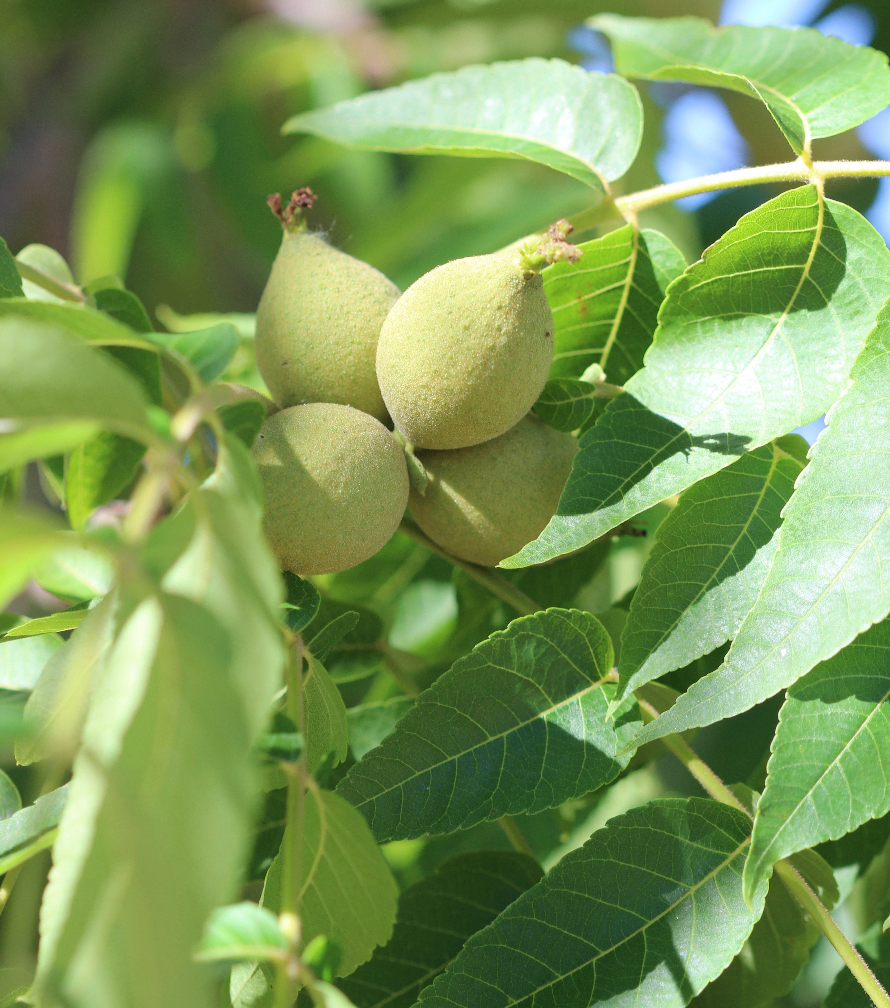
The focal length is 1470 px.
Looking at this photo, is the pear-shaped green fruit seen at (465, 351) or the green leaflet seen at (497, 119) farther from where the picture was taken?

green leaflet

What would the green leaflet seen at (497, 119) measure tip to tip? Give it in cm. Roughly is fine.

8

Planning a pinch grasp on the pear-shaped green fruit seen at (465, 351): how wide is it? Give it in cm. Roughly is fine.

4

